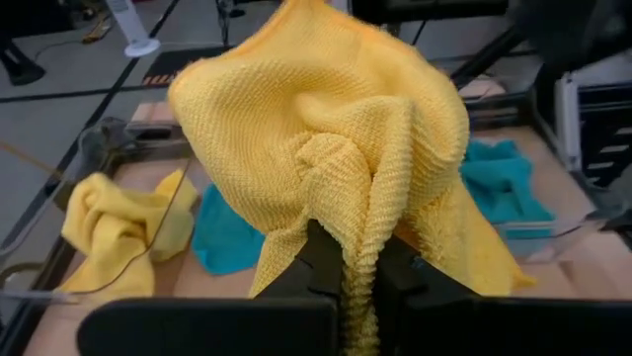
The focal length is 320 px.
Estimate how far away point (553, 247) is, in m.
0.39
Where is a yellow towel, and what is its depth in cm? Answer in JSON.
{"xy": [360, 259], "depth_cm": 7.8}
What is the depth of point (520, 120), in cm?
55.2
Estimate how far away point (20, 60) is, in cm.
272.1
